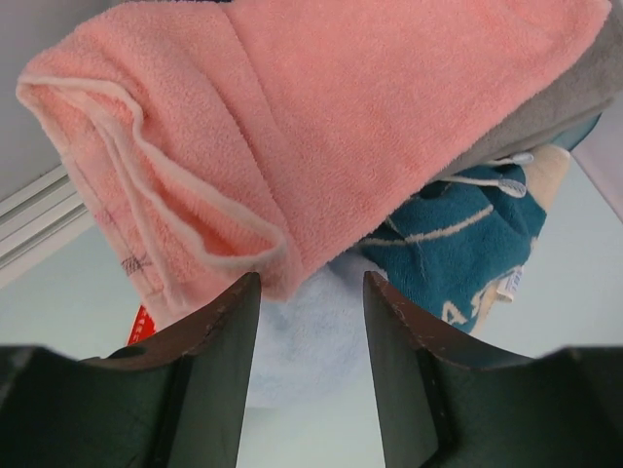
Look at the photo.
Input: Along the viewing direction, how far away is the point at [582, 276]? In m, please. A rough figure will do.
Output: approx. 0.36 m
Input: I want to know how far the point at [596, 301] is from the camera. In m, please. A rough figure will do.
Output: approx. 0.36 m
Input: Which of the point at [580, 96] and the point at [398, 136] is at the front, depth-wise?
Output: the point at [398, 136]
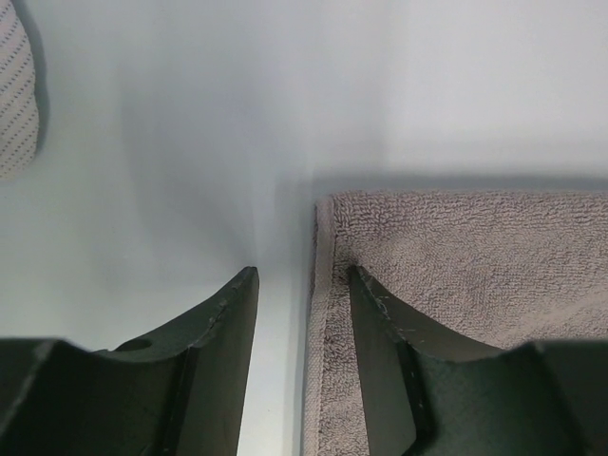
Input: Along the viewing direction, how far away is the point at [180, 355]? In m, please. A rough figure will do.
Output: approx. 0.06 m
Input: I want to know how far the point at [119, 281] is from the camera. In m, please. A rough figure will do.
Output: approx. 0.15 m
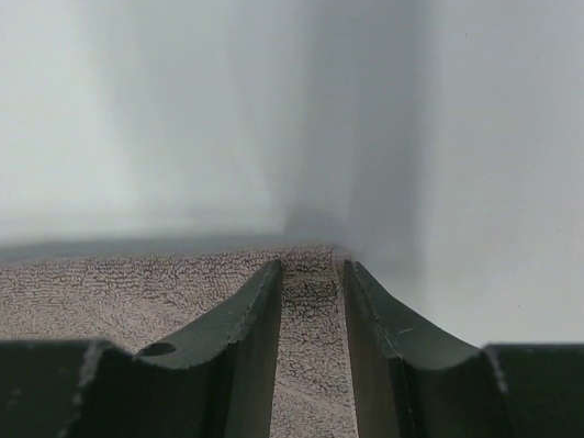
Input: Along the viewing direction, how far away is the point at [104, 282]? In m, please. A rough figure will do.
Output: approx. 0.17 m
Input: I want to know how far the point at [401, 214] is from the camera. In m, please. A rough figure will do.
Output: approx. 0.15 m
